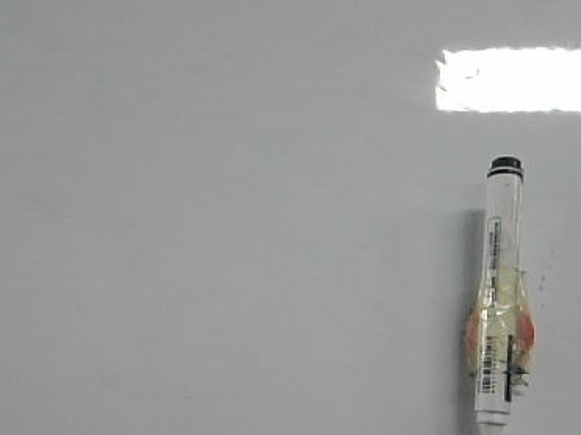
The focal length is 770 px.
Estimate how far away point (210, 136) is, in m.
0.36
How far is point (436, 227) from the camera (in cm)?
35.2
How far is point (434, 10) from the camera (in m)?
0.38
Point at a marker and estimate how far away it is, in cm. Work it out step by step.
Pixel: (501, 327)
Endpoints: (470, 316), (530, 316)
Apparent span = 530 − 470 = 60 px
Real span ≈ 2.6 cm
Distance = focal length × real span ÷ apparent span = 770 × 2.6 ÷ 60 = 33.4 cm
